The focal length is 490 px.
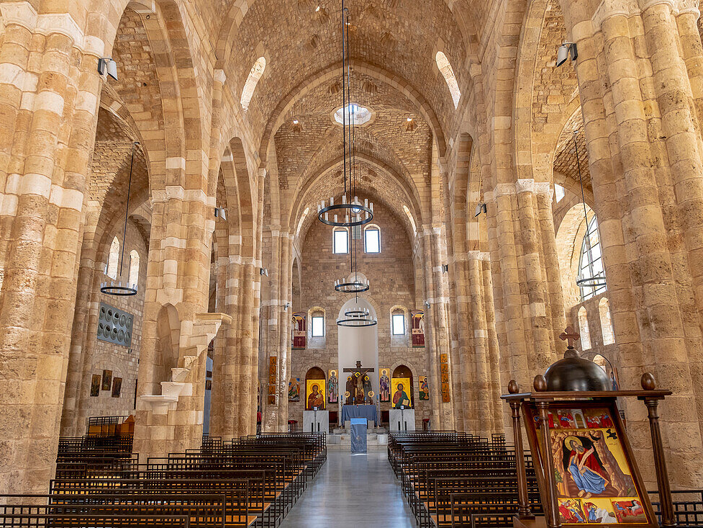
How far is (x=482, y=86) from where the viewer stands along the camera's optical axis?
12.0 m

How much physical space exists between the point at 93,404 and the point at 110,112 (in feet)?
37.0

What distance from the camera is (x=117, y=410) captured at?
2103 cm

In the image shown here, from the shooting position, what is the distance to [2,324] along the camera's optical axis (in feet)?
16.8

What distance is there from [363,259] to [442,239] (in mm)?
8985

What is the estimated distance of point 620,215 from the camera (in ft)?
18.9

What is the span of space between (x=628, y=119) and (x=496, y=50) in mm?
6046

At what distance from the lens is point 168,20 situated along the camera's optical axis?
9.95 metres

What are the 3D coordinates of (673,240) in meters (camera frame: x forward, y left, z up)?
(5.12, -3.31, 0.24)

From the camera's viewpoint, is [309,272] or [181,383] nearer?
[181,383]

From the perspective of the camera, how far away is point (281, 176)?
77.6 ft

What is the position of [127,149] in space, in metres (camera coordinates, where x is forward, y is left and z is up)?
(16.30, 7.44, 3.80)

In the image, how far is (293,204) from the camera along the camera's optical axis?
78.5 feet

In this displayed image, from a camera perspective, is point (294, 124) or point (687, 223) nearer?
point (687, 223)

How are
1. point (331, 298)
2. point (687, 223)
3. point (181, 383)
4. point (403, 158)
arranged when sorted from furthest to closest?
point (331, 298) → point (403, 158) → point (181, 383) → point (687, 223)

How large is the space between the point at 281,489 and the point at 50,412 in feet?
13.1

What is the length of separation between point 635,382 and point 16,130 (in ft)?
24.3

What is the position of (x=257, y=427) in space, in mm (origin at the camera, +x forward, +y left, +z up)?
(22099, 4205, -7331)

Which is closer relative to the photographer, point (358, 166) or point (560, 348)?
point (560, 348)

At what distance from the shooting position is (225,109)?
12853 millimetres

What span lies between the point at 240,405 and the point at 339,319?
51.1 ft

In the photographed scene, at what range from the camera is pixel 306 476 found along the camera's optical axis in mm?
11580

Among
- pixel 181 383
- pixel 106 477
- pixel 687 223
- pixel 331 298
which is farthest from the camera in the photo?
pixel 331 298
